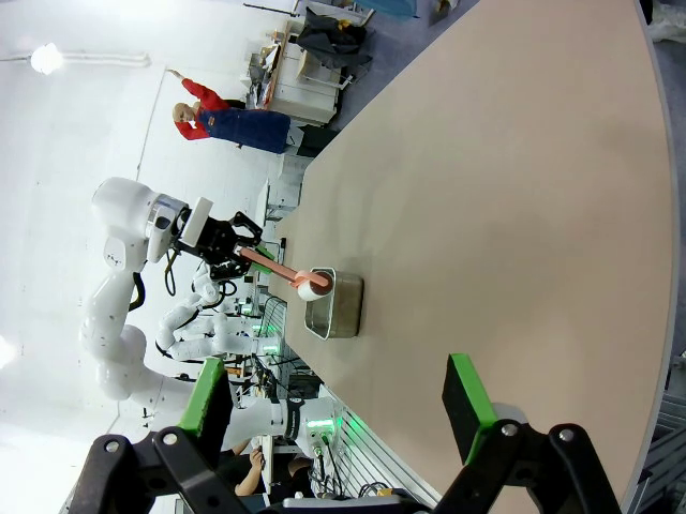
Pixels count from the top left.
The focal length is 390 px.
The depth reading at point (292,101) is 4.1 meters.
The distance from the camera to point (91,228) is 4.3 meters.
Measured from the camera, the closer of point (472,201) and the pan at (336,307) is point (472,201).
